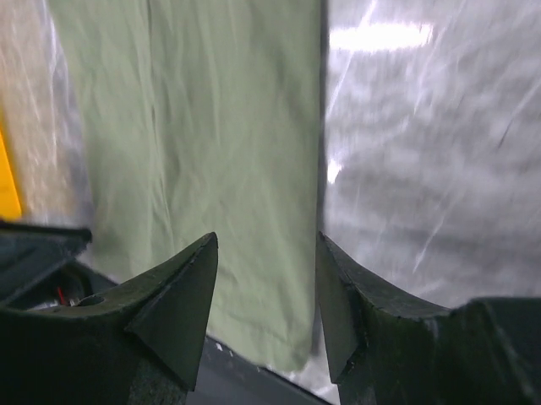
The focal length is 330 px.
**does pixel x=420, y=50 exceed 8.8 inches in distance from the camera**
no

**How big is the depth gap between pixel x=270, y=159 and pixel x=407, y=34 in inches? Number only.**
2.3

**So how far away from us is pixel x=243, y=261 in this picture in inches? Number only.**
9.5

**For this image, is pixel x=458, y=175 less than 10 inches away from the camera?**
yes

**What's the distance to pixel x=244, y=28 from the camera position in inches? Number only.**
7.4

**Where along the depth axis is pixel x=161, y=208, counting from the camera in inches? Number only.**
11.0

